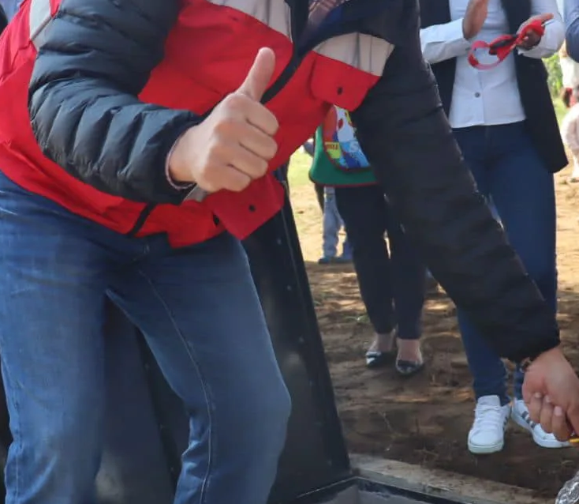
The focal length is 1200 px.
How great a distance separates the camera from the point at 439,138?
255 centimetres

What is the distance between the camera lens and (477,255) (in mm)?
2520

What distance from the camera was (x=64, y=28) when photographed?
1.98 metres

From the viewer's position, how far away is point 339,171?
513 centimetres

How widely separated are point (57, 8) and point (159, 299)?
676mm

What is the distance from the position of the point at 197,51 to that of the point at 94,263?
1.63ft

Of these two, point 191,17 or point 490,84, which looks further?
point 490,84

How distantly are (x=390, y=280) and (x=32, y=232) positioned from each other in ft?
10.4

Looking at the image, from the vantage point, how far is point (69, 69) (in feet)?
6.35

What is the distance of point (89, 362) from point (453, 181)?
2.76ft

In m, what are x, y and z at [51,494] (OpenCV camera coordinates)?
(-0.46, 0.47, 2.38)

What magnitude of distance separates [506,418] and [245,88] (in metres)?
2.77

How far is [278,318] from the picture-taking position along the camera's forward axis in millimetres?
3599

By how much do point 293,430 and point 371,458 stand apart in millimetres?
557

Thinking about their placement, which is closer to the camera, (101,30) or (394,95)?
(101,30)

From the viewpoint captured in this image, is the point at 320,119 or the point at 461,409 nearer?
the point at 320,119

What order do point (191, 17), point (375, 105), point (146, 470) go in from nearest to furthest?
point (191, 17)
point (375, 105)
point (146, 470)

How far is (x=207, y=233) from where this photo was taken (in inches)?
97.8

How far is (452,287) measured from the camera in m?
2.56

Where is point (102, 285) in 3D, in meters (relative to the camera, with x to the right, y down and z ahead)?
(-0.38, 0.07, 2.43)

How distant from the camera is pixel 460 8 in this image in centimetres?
419

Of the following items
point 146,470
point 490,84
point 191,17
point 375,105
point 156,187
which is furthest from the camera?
point 490,84

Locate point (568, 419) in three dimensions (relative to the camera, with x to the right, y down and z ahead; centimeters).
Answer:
(58, 35, 251)
